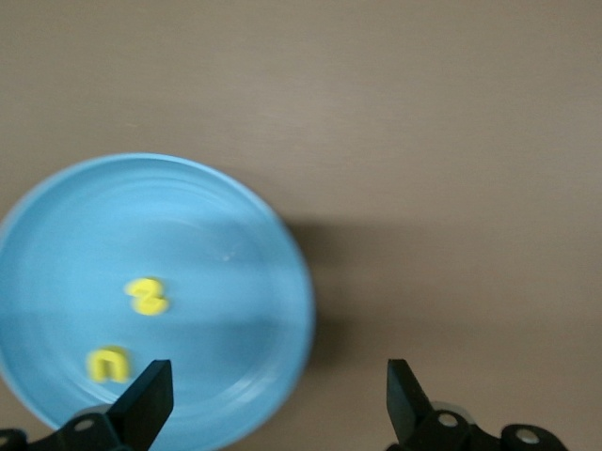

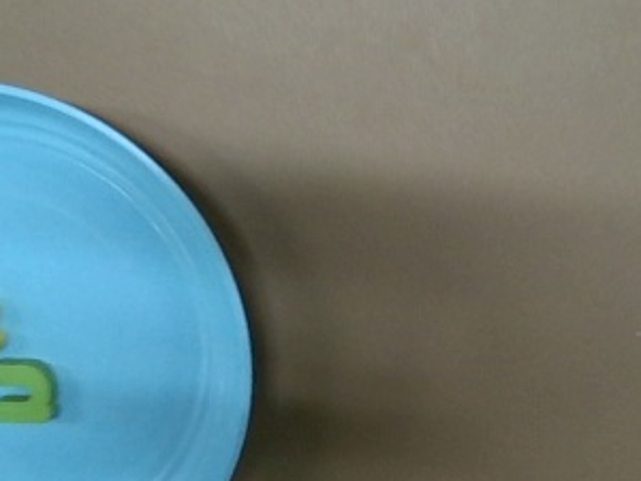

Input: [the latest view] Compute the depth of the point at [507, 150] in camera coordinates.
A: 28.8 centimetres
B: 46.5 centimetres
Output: A
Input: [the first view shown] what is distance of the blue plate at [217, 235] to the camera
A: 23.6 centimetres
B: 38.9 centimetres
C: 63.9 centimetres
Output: A
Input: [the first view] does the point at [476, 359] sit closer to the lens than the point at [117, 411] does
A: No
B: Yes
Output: A
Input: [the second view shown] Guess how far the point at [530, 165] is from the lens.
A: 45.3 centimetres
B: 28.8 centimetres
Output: B
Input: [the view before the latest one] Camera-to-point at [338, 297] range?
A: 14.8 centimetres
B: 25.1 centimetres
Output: B
